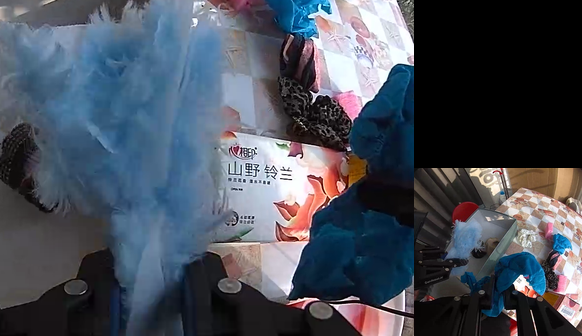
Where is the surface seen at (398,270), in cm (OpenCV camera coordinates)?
(9.2, 4.8, 11.7)

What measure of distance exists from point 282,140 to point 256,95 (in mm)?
93

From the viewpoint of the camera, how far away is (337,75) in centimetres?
40.2

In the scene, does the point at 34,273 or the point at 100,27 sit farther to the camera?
the point at 34,273

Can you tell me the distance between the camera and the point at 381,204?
0.395ft

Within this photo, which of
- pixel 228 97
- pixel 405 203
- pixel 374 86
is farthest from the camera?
pixel 374 86

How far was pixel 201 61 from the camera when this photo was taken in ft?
0.284

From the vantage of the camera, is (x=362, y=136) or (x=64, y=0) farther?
(x=64, y=0)

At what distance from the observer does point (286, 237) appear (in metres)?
0.260

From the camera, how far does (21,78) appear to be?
0.069 meters

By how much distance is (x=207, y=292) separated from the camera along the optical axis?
3.21 inches

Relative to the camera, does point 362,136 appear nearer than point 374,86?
Yes

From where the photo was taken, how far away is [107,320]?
0.224ft

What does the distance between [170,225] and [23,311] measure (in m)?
0.049

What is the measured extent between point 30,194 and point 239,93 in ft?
0.794

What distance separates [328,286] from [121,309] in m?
0.086

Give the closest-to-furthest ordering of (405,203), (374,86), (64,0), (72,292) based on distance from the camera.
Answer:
(72,292)
(405,203)
(64,0)
(374,86)

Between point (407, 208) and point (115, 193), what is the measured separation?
11.5 centimetres

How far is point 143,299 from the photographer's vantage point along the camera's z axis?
0.265ft

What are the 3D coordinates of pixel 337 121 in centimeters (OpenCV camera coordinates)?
(15.6, -5.2, 33.4)

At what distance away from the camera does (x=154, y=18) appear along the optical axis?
0.081m

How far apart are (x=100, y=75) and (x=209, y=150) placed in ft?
0.126

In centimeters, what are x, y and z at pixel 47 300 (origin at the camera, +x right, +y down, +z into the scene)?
(-4.1, 3.6, 6.7)
